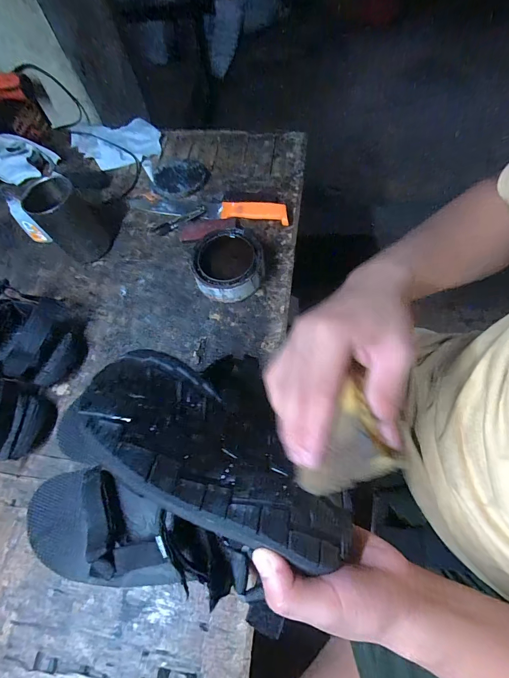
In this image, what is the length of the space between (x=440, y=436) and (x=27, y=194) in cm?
59.2

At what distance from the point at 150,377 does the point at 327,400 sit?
0.155m

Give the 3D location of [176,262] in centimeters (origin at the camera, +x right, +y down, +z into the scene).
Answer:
(-12.5, -12.2, 52.8)

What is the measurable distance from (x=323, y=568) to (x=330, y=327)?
0.540ft

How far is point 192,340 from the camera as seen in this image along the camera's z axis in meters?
0.475

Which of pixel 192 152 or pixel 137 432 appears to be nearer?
pixel 137 432

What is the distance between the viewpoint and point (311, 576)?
0.736ft

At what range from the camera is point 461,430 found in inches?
12.12

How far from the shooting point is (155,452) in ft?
0.811

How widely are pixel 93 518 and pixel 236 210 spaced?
466 millimetres

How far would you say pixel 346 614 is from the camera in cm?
21.5

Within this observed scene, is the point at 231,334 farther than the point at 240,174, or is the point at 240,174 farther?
the point at 240,174

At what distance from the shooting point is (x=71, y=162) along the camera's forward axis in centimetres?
61.2

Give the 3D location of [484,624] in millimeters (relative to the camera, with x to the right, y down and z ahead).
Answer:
(166, 205, 239)

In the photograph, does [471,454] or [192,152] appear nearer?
[471,454]

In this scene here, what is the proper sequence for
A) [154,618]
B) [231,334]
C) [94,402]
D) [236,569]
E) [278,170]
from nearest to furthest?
[236,569] < [94,402] < [154,618] < [231,334] < [278,170]

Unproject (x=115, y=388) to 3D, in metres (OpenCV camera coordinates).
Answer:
(-0.115, 0.041, 0.275)

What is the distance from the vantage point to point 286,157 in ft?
1.940

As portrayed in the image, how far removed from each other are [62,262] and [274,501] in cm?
50.5

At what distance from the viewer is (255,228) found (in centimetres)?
53.2

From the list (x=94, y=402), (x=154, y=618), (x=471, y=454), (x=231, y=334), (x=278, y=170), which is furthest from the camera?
(x=278, y=170)

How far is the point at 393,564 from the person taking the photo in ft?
0.838

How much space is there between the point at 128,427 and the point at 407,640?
240mm
